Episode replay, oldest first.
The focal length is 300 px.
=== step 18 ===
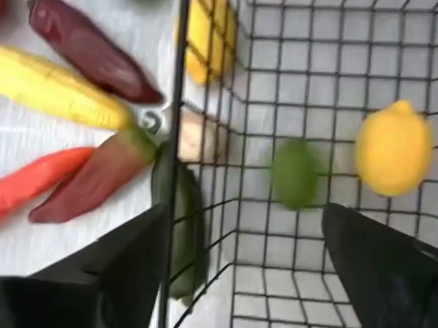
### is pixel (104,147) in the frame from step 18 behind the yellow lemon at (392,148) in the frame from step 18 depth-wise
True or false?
True

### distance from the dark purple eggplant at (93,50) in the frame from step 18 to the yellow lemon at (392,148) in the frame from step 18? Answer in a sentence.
The straight-line distance between the dark purple eggplant at (93,50) in the frame from step 18 and the yellow lemon at (392,148) in the frame from step 18 is 23.7 cm.

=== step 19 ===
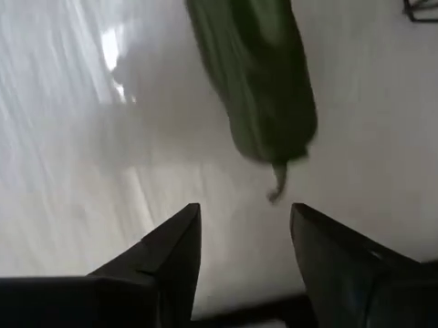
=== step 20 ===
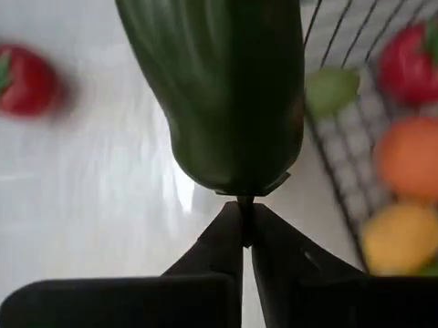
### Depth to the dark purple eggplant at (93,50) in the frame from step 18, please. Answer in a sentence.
From the lens, the dark purple eggplant at (93,50) in the frame from step 18 is about 23.8 cm away.

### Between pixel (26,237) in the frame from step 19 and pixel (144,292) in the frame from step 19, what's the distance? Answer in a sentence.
Pixel (26,237) in the frame from step 19 and pixel (144,292) in the frame from step 19 are 14.0 cm apart.

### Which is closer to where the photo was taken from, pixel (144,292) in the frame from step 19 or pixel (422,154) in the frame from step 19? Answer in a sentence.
In the comparison between pixel (144,292) in the frame from step 19 and pixel (422,154) in the frame from step 19, the closer to the camera is pixel (144,292) in the frame from step 19.

